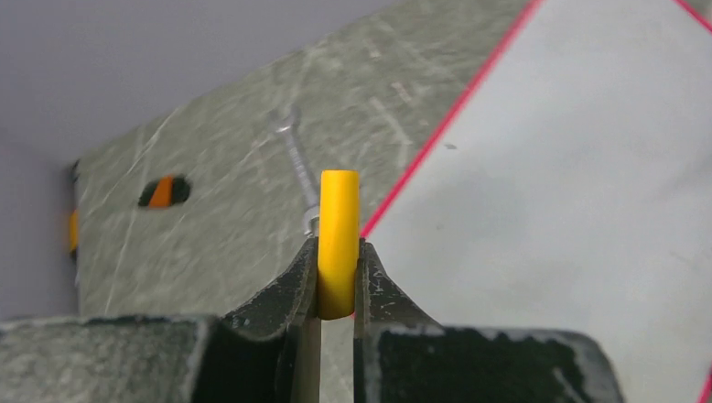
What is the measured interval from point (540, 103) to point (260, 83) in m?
0.447

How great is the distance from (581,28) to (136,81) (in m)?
0.585

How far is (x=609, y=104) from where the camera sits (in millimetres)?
332

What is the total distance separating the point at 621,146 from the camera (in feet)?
1.074

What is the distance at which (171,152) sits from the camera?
60.3 cm

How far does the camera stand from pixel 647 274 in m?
0.313

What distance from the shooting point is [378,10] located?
2.126 ft

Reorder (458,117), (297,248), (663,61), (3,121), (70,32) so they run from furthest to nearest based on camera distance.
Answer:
(3,121)
(70,32)
(297,248)
(663,61)
(458,117)

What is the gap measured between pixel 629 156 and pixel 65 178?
2.570 feet

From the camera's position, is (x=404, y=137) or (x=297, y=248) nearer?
(x=297, y=248)

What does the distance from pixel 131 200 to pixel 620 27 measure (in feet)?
2.061

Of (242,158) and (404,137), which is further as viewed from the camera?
(242,158)

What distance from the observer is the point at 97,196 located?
0.596 meters

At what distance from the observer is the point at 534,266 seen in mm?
294

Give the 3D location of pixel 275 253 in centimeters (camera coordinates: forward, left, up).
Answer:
(48.3, 9.9, -6.3)

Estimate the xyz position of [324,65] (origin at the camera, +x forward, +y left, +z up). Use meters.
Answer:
(0.615, 0.049, 0.212)

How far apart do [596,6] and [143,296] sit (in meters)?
0.583

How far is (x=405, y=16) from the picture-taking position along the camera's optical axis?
626mm

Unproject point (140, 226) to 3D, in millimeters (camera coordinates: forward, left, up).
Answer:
(549, 300, -35)

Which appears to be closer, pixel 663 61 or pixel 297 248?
pixel 663 61

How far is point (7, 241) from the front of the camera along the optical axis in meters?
0.499

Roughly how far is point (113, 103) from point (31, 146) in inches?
5.67

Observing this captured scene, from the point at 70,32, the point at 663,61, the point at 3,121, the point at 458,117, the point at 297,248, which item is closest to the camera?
the point at 458,117
